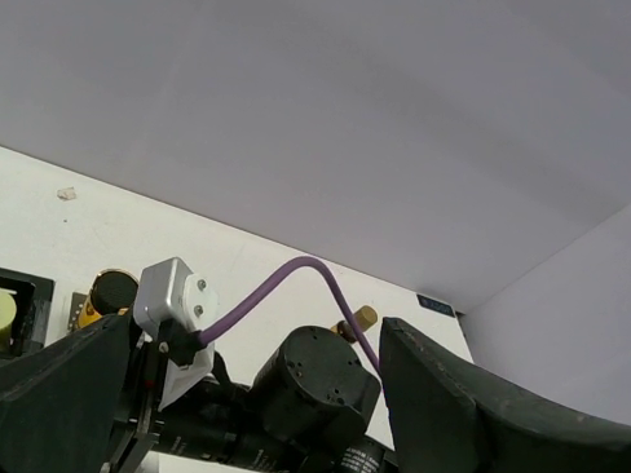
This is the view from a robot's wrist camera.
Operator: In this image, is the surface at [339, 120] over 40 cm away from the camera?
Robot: yes
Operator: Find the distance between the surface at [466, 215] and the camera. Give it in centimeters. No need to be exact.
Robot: 94 cm
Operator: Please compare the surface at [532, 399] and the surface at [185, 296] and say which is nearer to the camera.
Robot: the surface at [532, 399]
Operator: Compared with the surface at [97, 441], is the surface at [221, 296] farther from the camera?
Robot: yes
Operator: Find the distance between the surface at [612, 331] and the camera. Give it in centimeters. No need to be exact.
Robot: 93 cm
